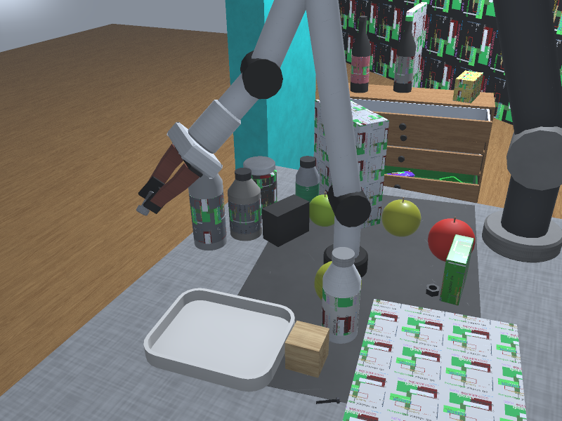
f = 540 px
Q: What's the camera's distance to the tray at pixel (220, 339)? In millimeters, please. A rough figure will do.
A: About 763 millimeters from the camera.
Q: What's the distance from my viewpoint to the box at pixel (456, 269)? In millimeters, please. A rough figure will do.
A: Looks like 798 millimeters.
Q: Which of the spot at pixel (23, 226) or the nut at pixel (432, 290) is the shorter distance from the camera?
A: The nut at pixel (432, 290) sits closer.
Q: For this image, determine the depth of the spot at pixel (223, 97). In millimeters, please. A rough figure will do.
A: That's 765 millimeters.
